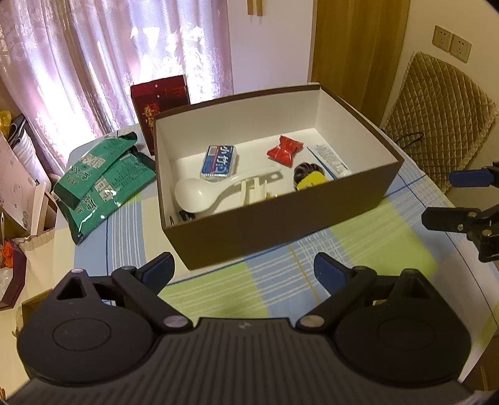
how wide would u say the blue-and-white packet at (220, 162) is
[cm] 5.8
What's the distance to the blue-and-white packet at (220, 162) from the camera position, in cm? 40.5
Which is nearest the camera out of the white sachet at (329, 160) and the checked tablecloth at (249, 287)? checked tablecloth
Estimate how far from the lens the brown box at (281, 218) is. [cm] 27.9
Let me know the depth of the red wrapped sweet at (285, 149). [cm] 43.3
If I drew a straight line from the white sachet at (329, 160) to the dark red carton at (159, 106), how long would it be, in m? 0.345
